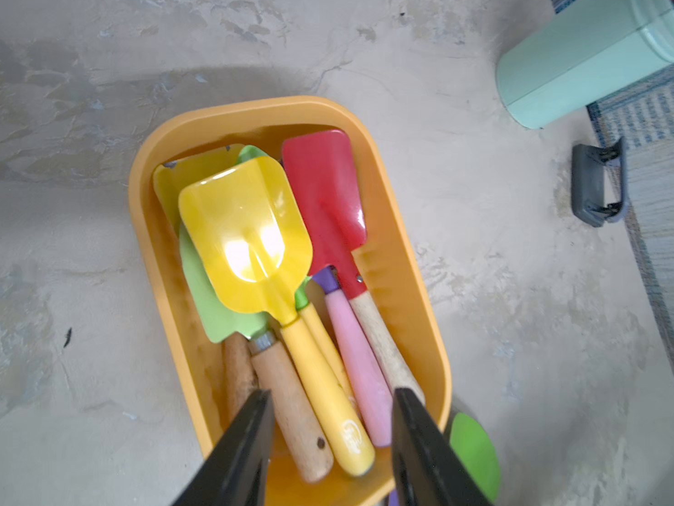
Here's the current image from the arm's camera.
Q1. Scanning the image from left to right, would you reach the yellow shovel at pixel (246, 230) after or before the gripper?
A. before
B. after
A1. A

Q2. Is the statement 'the yellow shovel at pixel (246, 230) is to the left of the gripper, as the camera sees it' false or true?
A. true
B. false
A2. A

Q3. To close the gap between the red shovel at pixel (326, 186) and the mint-green cup at pixel (584, 54) by moving only the mint-green cup at pixel (584, 54), which way should the arm slide it in the image, left or right?
A. left
B. right
A3. A

Q4. A time-of-flight sensor at the camera times light round trips. Which gives the longer round trip: the mint-green cup at pixel (584, 54) or the yellow shovel at pixel (246, 230)?
A. the yellow shovel
B. the mint-green cup
A4. B

Q5. If a zoomed-in crop is centered on the red shovel at pixel (326, 186) and I want it on the mint-green cup at pixel (584, 54) instead, which way do I slide the crop, right or left?
A. right
B. left
A5. A

Q6. If the photo is trimmed a little at a time from the bottom, which of the red shovel at pixel (326, 186) or the mint-green cup at pixel (584, 54) gets cut off first?
A. the red shovel
B. the mint-green cup
A6. A

